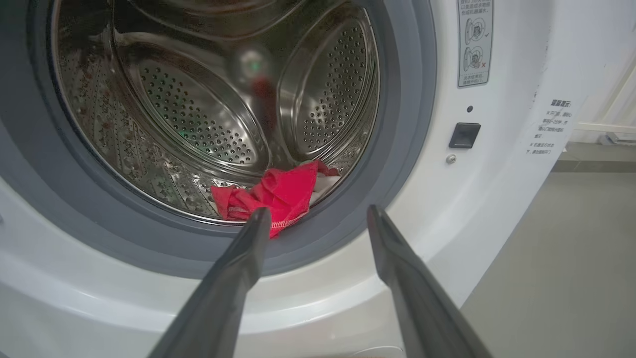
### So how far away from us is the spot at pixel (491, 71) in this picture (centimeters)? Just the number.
18.0

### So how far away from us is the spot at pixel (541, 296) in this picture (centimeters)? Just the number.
62.7

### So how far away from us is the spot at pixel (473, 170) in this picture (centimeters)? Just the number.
22.7

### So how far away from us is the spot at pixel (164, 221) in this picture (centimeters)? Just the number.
28.0

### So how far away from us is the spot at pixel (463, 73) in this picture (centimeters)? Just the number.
17.8

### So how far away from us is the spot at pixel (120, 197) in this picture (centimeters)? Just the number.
25.4

